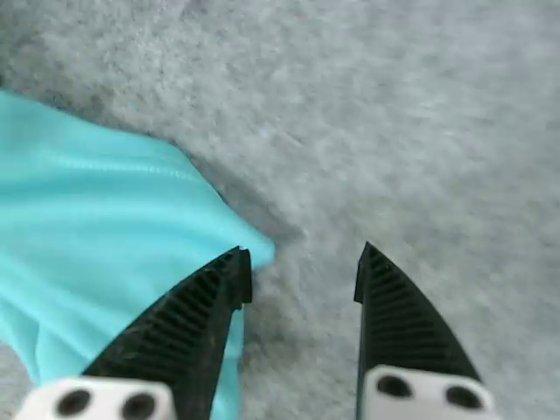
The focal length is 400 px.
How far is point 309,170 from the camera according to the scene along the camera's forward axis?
16.3cm

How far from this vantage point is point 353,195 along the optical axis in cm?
16.8

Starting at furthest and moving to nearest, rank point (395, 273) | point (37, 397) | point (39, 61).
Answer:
point (39, 61) > point (395, 273) > point (37, 397)

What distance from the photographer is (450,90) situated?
0.491ft

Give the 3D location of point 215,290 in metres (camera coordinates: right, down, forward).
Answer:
(-0.016, 0.023, 0.109)

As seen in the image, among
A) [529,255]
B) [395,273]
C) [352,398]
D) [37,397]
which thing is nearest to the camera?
[37,397]

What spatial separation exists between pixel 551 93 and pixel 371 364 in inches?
5.17

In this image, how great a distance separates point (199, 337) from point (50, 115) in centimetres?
10.5

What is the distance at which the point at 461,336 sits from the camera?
0.200 m

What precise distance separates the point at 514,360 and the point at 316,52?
18.6 centimetres

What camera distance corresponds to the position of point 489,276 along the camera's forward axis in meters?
0.185

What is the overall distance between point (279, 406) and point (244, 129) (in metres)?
0.159

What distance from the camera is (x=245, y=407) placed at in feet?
0.739

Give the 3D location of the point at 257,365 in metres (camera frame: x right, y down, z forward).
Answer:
(-0.009, 0.085, 0.211)

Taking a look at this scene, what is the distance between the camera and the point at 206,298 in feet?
0.345

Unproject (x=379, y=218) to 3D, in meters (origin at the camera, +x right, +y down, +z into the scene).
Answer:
(0.045, 0.006, 0.173)

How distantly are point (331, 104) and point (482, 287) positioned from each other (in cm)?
11.4

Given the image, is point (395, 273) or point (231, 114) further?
point (231, 114)

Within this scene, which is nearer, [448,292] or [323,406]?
[448,292]

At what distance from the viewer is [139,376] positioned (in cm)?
8.1

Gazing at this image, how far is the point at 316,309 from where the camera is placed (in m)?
0.194

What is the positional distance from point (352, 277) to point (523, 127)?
0.307 ft

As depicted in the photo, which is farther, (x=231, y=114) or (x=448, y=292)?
(x=448, y=292)
